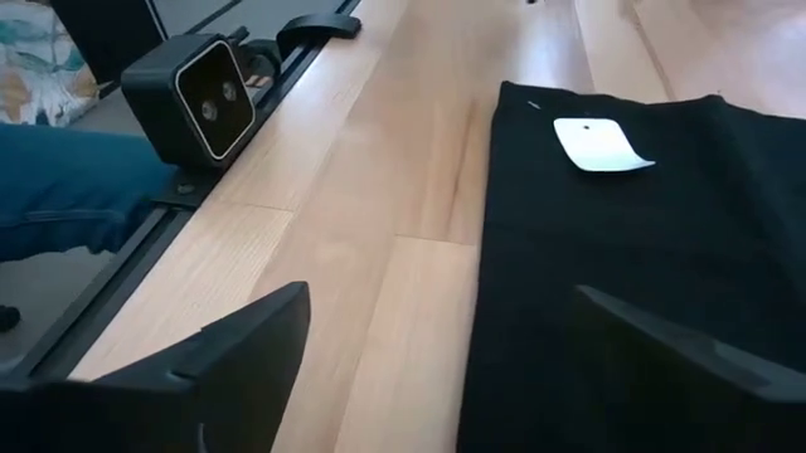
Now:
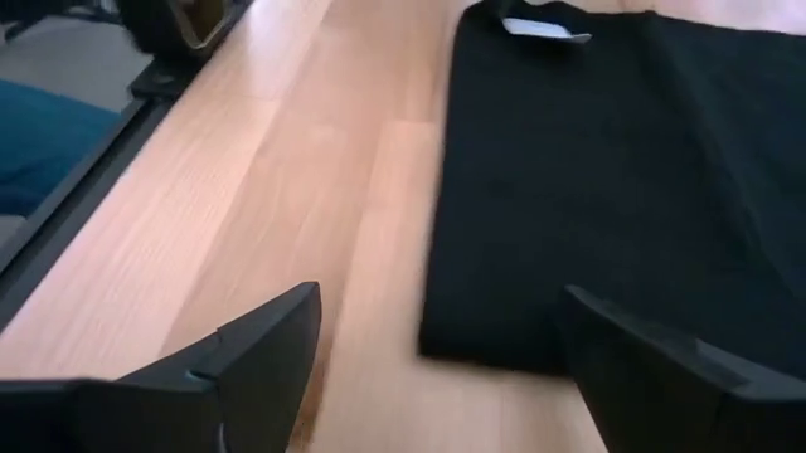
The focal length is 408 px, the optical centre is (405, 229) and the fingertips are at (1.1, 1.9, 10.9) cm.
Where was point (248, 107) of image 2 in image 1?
[263, 218]
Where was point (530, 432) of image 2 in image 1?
out of view
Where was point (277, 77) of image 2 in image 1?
[292, 188]
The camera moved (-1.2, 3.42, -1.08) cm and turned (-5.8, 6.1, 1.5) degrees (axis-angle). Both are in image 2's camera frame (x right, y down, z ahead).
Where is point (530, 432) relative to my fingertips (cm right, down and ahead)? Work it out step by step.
Same point in image 1: out of view, so can't triangulate
Depth ≈ 10.5 cm
Right of the camera = (x - centre x) · depth / focal length = (530 - 405) · 10.5 / 408 = 3.2 cm
Down from the camera = (y - centre y) · depth / focal length = (432 - 229) · 10.5 / 408 = 5.2 cm
Offset = (right, down, depth) - fingertips = (3.2, 5.2, 10.5) - (1.1, 1.9, 10.9) = (2.1, 3.3, -0.4) cm
Between the fingers? no
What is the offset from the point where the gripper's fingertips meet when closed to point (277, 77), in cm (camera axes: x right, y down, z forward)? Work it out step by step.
Same point in image 1: (292, 188)
Lens distortion: small
Without the rotation = (292, 188) rotated by (5.8, -6.1, -1.5) degrees = (240, 147)
Shift in y = 147 - 77 = 70 px
Pixels from centre = 147 - 229 = -82 px
Depth = (focal length · move down - pixels from centre · move ahead) / shift = (408 · 3.42 - (-82) · (-1.08)) / 70 = (1395.36 - 88.56) / 70 = 1306.8 / 70 = 18.7 cm
Right of the camera = (x - centre x) · depth / focal length = (277 - 405) · 18.7 / 408 = -5.9 cm
Down from the camera = (y - centre y) · depth / focal length = (77 - 229) · 18.7 / 408 = -7.0 cm
Offset = (right, down, depth) - fingertips = (-5.9, -7.0, 18.7) - (1.1, 1.9, 10.9) = (-7.0, -8.9, 7.8) cm
Between the fingers? no
